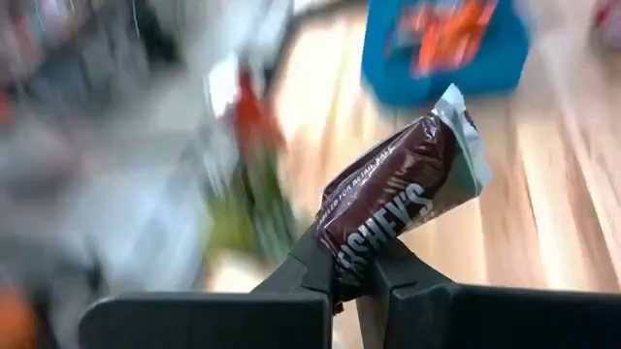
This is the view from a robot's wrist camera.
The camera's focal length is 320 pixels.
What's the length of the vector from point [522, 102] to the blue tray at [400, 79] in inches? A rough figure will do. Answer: The distance is about 6 in.
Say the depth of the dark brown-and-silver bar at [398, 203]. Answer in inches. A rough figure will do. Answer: The camera is 3 in from the dark brown-and-silver bar at [398, 203].
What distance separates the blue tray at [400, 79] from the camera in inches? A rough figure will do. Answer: Depth: 15 in.
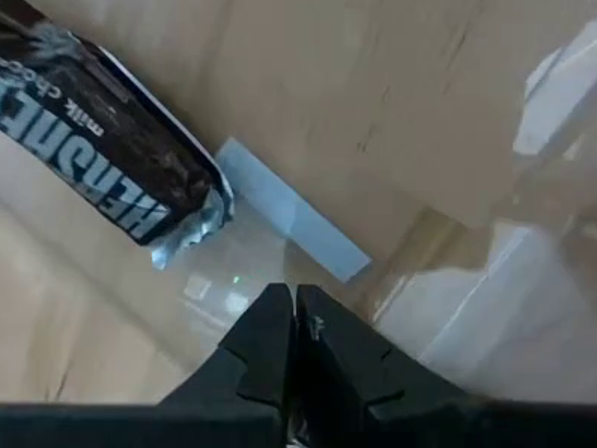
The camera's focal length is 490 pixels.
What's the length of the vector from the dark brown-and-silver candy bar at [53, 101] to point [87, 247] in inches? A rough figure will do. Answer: The distance is about 2 in.
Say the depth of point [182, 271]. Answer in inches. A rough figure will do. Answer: The camera is 5 in from point [182, 271].
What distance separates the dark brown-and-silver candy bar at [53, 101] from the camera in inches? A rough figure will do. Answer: Depth: 4 in.
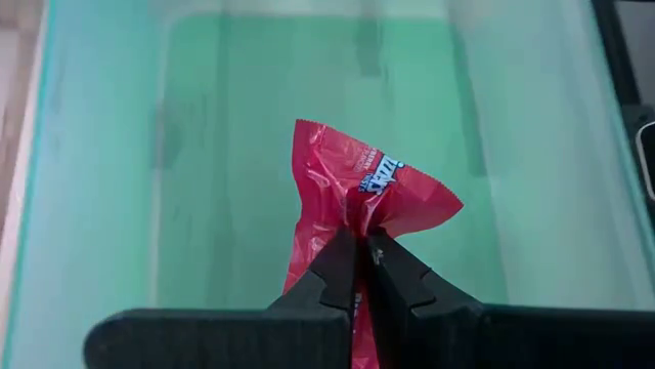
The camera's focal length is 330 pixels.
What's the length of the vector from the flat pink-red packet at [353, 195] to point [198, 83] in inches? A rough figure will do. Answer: The distance is about 5 in.
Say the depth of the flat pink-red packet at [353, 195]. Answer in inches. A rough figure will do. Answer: The camera is 4 in from the flat pink-red packet at [353, 195].
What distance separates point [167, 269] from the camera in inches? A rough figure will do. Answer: Depth: 6 in.
